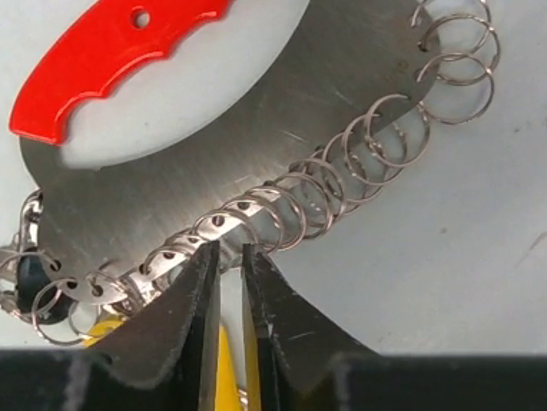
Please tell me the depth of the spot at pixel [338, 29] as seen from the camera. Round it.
Depth: 19 centimetres.
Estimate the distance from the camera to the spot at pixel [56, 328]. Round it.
About 20 centimetres.
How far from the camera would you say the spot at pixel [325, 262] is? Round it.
I'd say 19 centimetres.
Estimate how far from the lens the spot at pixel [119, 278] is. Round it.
Depth: 19 centimetres.
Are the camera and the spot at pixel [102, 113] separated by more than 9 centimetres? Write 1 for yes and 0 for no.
1
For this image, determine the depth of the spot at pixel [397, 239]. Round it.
Somewhere near 19 centimetres.
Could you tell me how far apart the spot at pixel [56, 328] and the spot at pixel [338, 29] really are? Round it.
Approximately 14 centimetres.
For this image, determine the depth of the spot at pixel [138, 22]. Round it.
I'd estimate 19 centimetres.
